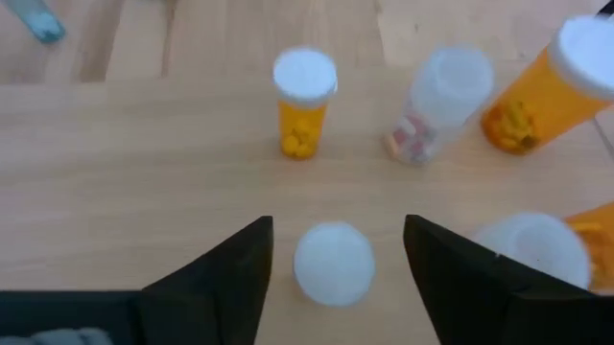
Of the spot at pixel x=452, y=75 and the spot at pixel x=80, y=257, the spot at pixel x=80, y=257 is lower.
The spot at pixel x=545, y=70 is 5.4 cm above the table.
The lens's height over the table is 16.2 cm.
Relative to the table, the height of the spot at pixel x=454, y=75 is 6.0 cm.
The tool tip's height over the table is 5.5 cm.
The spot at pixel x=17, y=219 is 0.0 cm above the table.
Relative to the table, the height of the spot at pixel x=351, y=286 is 6.3 cm.
